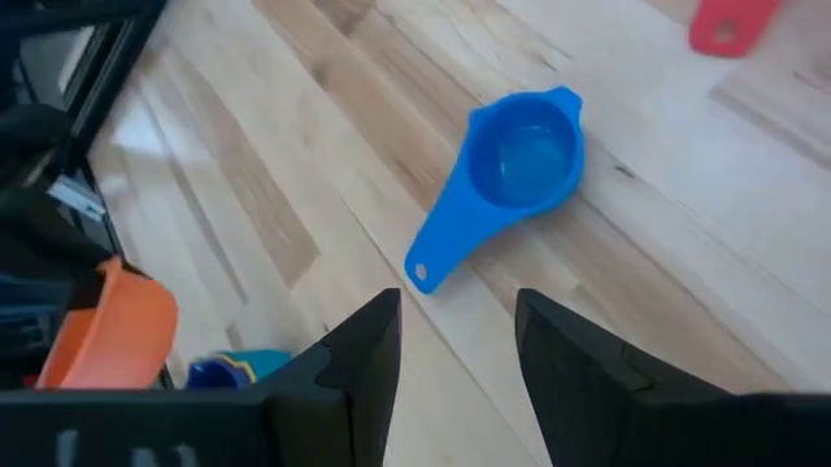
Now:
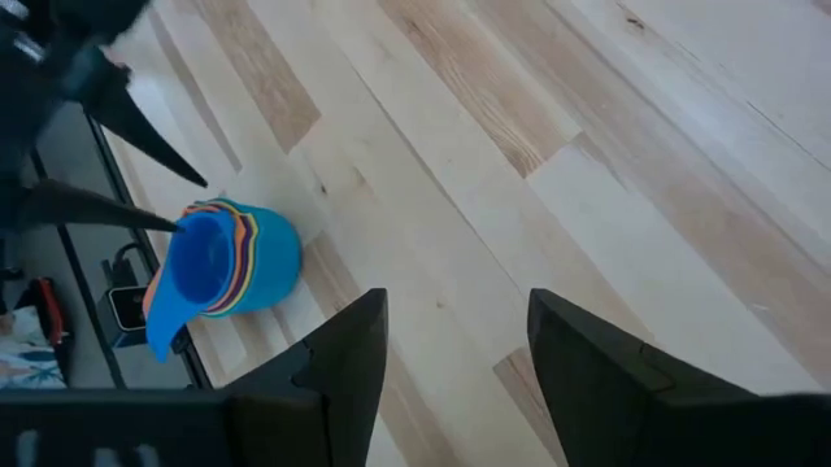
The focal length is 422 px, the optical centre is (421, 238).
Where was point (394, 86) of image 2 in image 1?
[388, 227]
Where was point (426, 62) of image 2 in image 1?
[417, 205]
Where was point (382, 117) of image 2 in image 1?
[378, 258]
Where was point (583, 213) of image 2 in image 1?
hidden
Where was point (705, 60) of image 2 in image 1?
[703, 214]
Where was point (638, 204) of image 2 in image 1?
hidden
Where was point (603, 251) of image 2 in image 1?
hidden
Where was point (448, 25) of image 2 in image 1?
[436, 168]
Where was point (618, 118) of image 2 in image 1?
[617, 273]
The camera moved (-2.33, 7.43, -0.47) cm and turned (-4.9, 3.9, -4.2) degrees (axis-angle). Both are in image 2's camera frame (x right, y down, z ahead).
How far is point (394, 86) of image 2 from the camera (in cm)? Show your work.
Same point in image 1: (388, 227)
Lens distortion: small
Corrected for the turn = (388, 227) rotated by (4.9, -3.9, 4.2) degrees = (361, 187)
Parallax in y = 187 − 86 = 101 px
Pixels from centre = 187 − 238 = -51 px
Depth = (focal length × move down − pixels from centre × move ahead) ÷ parallax = (422 × 7.43 − (-51) × (-0.47)) ÷ 101 = (3135.46 − 23.97) ÷ 101 = 3111.49 ÷ 101 = 30.8 cm
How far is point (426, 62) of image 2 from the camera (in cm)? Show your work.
Same point in image 1: (417, 205)
Lens distortion: small
Corrected for the turn = (417, 205) rotated by (4.9, -3.9, 4.2) degrees = (392, 167)
Parallax in y = 167 − 62 = 105 px
Pixels from centre = 167 − 238 = -71 px
Depth = (focal length × move down − pixels from centre × move ahead) ÷ parallax = (422 × 7.43 − (-71) × (-0.47)) ÷ 105 = (3135.46 − 33.37) ÷ 105 = 3102.09 ÷ 105 = 29.5 cm
